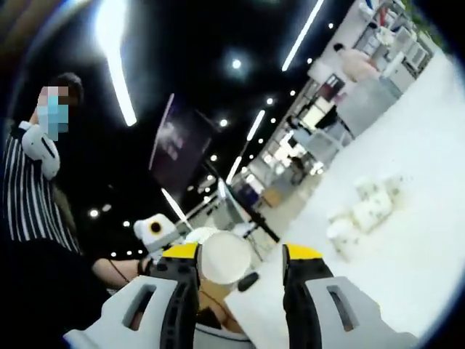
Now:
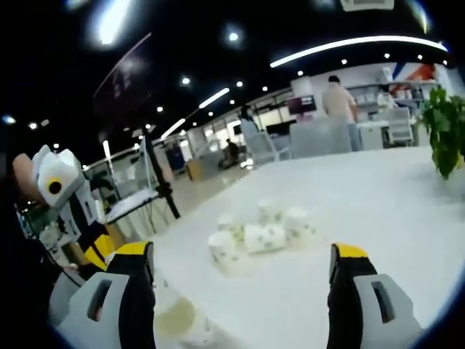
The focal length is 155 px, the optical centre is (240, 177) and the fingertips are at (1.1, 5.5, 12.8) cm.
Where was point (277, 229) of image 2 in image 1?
[381, 196]
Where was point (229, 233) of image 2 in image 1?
[343, 221]
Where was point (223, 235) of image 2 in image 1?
[338, 225]
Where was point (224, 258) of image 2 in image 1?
[347, 245]
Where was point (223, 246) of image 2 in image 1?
[342, 234]
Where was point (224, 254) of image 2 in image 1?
[345, 241]
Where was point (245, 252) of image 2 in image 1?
[362, 231]
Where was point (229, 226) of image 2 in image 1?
[338, 216]
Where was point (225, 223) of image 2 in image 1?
[334, 215]
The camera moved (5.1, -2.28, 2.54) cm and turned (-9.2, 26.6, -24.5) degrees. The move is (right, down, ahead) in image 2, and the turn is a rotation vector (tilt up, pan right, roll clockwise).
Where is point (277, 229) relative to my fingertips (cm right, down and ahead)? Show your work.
Match in image 1: (381, 196)
Lens distortion: too large to triangulate
Estimated depth ≈ 30.3 cm
Right of the camera ≈ 7.8 cm
Down from the camera ≈ 10.9 cm
Offset = (right, down, depth) - fingertips = (7.8, 10.9, 30.3) - (1.1, 5.5, 12.8) = (6.7, 5.4, 17.5) cm
Between the fingers? no
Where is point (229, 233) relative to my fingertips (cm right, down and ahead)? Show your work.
Match in image 1: (343, 221)
Lens distortion: too large to triangulate
Estimated depth ≈ 29.6 cm
Right of the camera ≈ -2.1 cm
Down from the camera ≈ 11.3 cm
Offset = (right, down, depth) - fingertips = (-2.1, 11.3, 29.6) - (1.1, 5.5, 12.8) = (-3.2, 5.8, 16.8) cm
Between the fingers? no
